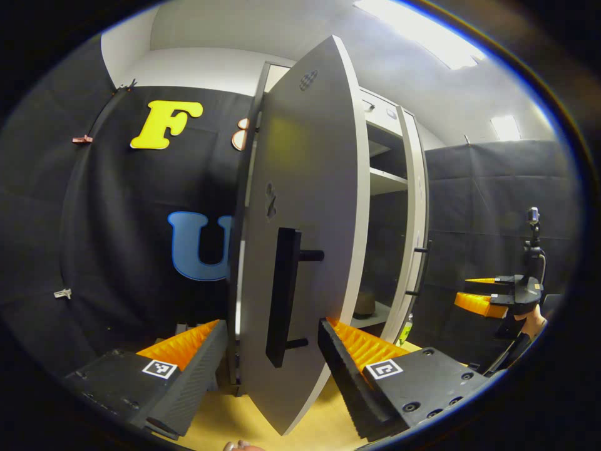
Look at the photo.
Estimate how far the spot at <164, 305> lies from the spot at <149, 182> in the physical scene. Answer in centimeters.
~64.3 cm.
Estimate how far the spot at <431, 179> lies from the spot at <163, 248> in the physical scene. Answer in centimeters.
~169.3 cm.
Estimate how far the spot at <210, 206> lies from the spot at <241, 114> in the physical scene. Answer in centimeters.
~58.7 cm.
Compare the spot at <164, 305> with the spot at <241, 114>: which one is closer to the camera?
The spot at <164, 305>.
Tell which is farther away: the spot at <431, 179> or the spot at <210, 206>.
The spot at <431, 179>.
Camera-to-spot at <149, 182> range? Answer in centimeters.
~65.9 cm.
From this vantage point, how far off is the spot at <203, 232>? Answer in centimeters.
~80.5 cm.
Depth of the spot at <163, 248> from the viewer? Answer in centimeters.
~70.9 cm.
